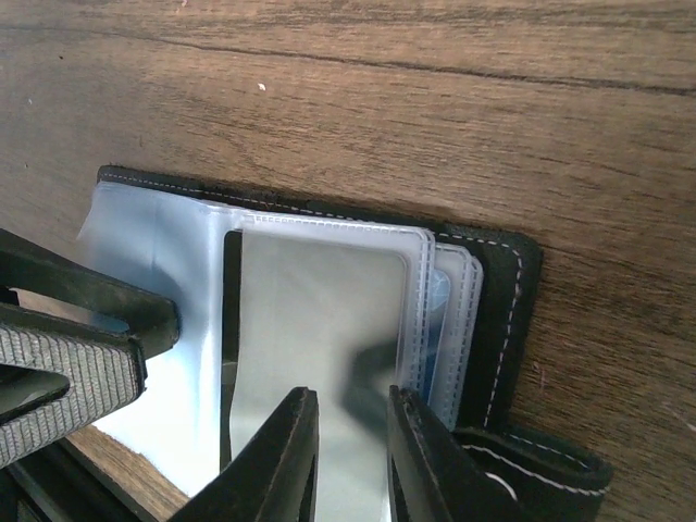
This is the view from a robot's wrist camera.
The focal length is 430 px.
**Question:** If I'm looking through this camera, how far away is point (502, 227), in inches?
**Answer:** 3.6

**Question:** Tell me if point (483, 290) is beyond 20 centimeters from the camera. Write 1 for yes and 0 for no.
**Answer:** 0

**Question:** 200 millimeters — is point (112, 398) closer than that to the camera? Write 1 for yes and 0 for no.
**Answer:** 1

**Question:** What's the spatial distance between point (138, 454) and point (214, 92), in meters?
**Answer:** 0.142

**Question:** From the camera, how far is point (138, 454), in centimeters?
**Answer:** 17.0

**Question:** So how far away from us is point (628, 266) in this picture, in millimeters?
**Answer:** 80

